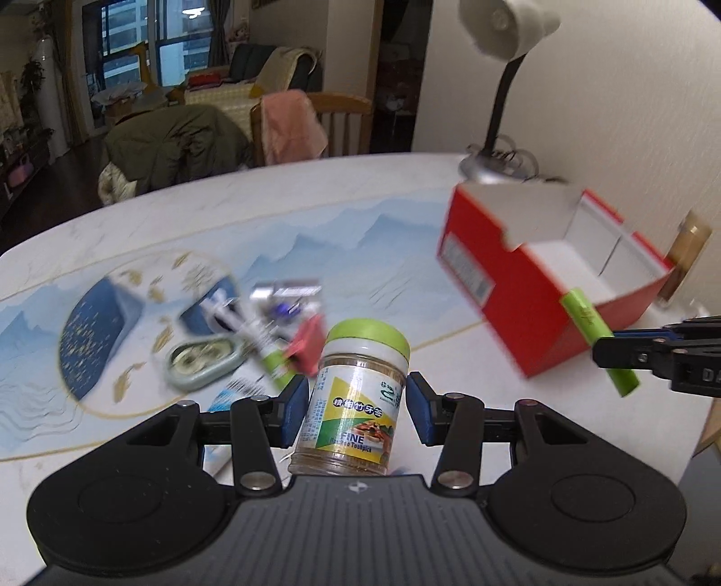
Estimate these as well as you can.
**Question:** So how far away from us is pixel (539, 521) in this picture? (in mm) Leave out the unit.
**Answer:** 43

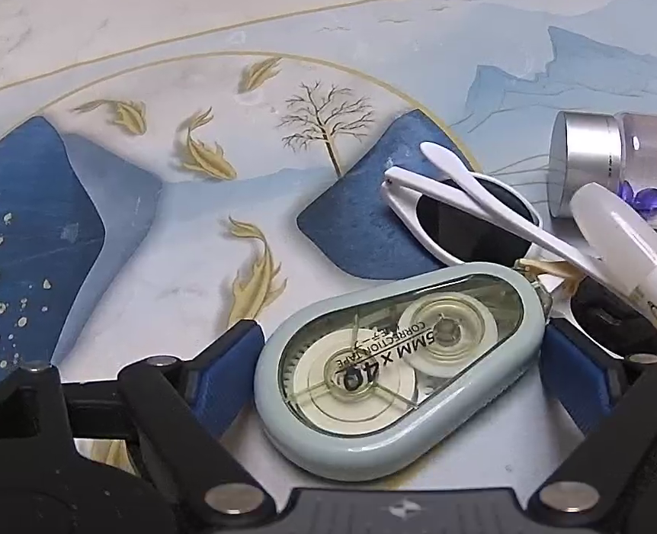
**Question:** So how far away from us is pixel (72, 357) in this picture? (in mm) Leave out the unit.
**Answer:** 173

